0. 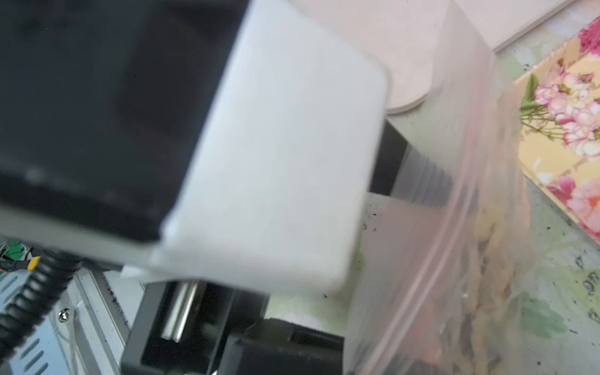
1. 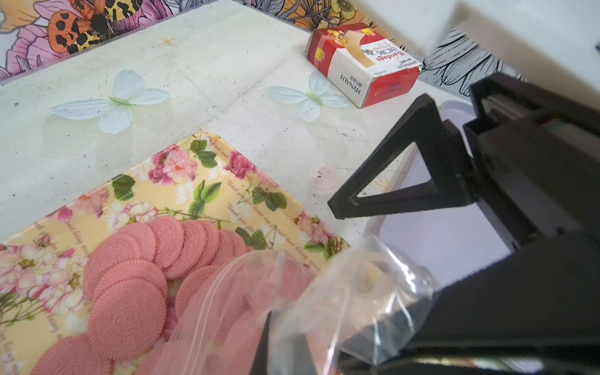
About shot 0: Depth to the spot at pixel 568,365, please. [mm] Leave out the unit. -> 168
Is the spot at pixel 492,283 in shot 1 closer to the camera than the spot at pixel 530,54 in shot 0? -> yep
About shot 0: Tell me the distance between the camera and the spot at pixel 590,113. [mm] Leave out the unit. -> 212
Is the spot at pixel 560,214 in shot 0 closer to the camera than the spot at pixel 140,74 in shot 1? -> yep
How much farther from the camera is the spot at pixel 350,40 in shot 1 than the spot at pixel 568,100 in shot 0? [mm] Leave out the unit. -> 185
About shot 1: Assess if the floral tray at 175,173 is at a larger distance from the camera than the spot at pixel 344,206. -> yep
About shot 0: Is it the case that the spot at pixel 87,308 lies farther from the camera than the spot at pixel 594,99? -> yep
